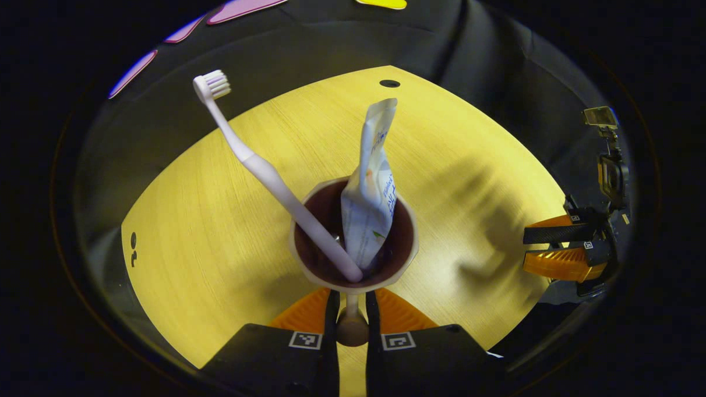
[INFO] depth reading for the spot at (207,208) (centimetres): 26
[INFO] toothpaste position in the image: (371,187)
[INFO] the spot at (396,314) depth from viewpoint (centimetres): 9
